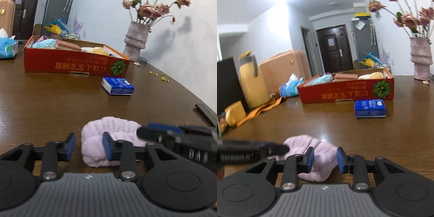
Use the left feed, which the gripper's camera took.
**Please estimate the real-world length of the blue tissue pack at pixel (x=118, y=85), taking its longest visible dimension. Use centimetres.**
I'd say 8.8 centimetres.

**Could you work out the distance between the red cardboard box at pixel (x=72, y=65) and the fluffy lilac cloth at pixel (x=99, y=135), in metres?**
My estimate is 0.261 metres.

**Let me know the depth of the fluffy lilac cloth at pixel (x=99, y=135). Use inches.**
It's 6.4 inches away.

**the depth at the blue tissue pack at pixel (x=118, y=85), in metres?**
0.331 metres from the camera.

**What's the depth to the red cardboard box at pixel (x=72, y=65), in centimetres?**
Approximately 37.0 centimetres.

